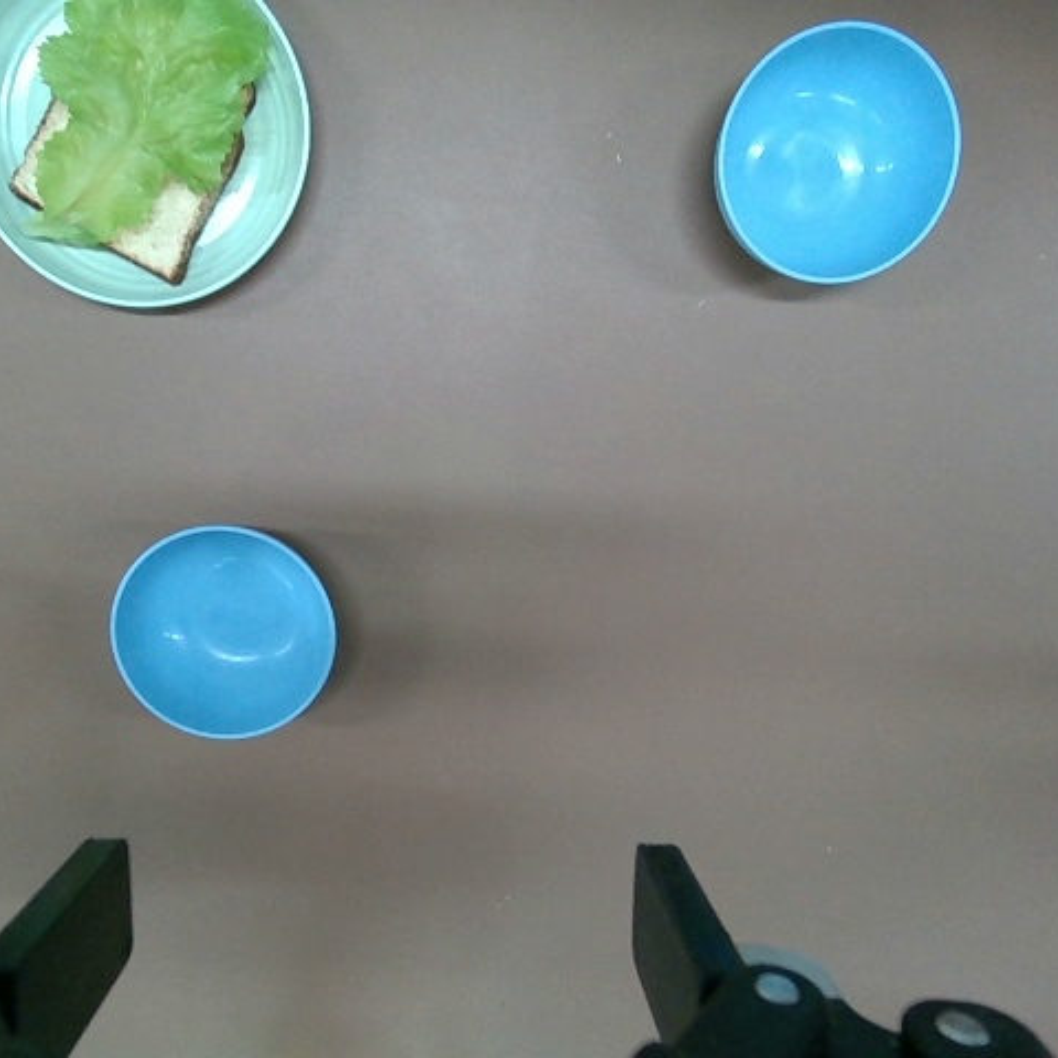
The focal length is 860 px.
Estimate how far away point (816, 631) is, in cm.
57.2
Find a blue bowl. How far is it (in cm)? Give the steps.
Position in the image: (843, 137)
Opposite edges: (734, 99), (945, 204)
Apparent size = sqrt((945 - 734)**2 + (204 - 99)**2) = 236 px
Real size ~ 13.3 cm
Depth = focal length * real size / apparent size = 860 * 13.3 / 236 = 48.5 cm
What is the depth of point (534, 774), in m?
0.589
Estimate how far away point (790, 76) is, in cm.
47.9
